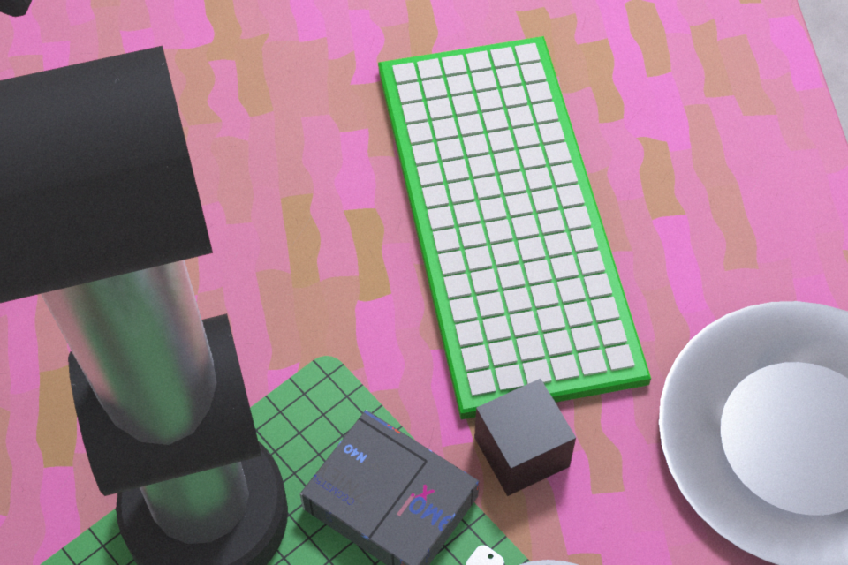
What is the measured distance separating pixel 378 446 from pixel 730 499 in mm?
227

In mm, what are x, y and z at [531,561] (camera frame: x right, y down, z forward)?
(65, 169, 881)

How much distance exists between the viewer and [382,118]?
43.12 inches

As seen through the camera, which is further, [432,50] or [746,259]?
[432,50]

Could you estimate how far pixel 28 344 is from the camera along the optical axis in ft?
3.274

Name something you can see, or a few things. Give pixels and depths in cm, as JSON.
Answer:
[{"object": "keyboard", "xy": [509, 226], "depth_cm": 102.6}, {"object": "cube", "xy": [524, 437], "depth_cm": 91.1}]

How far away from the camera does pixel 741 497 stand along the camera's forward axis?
3.057 ft

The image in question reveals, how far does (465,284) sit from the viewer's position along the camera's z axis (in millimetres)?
1002

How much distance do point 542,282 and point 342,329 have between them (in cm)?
14.2

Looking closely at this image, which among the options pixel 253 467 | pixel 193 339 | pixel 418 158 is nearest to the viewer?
pixel 193 339

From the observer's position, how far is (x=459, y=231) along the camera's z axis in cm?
102.7

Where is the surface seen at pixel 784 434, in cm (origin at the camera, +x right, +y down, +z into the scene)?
(23.8, 10.1, 95.8)

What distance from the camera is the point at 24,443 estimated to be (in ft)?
3.151

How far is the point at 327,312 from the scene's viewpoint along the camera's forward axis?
101.0 cm

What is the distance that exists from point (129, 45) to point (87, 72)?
634mm

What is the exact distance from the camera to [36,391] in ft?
3.214

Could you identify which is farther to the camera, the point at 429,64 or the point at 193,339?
the point at 429,64

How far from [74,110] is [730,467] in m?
0.575
